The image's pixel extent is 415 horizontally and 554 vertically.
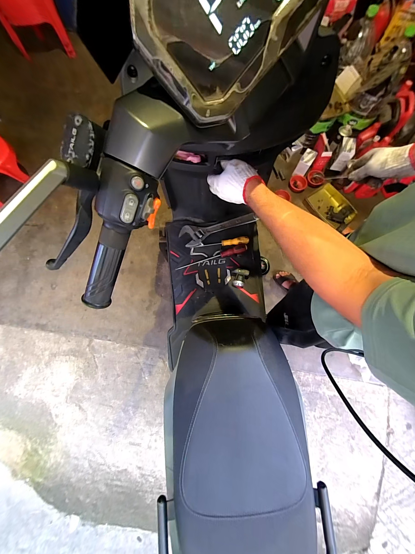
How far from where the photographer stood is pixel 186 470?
459 mm

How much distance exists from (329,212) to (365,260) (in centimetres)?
146.8

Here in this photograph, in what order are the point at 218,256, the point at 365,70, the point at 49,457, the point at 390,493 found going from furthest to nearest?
the point at 365,70, the point at 49,457, the point at 390,493, the point at 218,256

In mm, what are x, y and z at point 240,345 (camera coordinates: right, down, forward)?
(74, 153, 450)

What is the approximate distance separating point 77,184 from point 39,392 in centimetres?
165.0

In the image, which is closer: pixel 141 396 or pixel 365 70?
pixel 141 396

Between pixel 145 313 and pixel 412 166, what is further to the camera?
pixel 145 313

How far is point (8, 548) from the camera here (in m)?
1.292

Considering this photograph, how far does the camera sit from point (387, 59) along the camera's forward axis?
4.585 feet

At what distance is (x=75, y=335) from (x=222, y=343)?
47.50 inches

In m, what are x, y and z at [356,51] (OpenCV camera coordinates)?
(1.072, -1.626, 1.453)

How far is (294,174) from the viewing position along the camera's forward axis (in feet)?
4.919

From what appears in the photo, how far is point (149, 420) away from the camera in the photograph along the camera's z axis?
3.888ft

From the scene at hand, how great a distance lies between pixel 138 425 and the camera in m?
1.192

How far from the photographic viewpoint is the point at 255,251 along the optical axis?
2.927ft

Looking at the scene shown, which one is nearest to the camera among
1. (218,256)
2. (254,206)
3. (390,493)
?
(254,206)

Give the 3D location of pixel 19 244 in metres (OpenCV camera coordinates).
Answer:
(-1.355, -0.231, 1.455)

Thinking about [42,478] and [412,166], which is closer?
[412,166]

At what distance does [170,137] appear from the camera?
0.200 metres

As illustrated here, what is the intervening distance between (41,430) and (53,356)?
473 mm

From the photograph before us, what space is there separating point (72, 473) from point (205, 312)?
1.427 meters

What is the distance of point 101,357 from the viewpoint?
1.243 metres

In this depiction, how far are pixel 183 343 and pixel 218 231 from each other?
0.509 metres
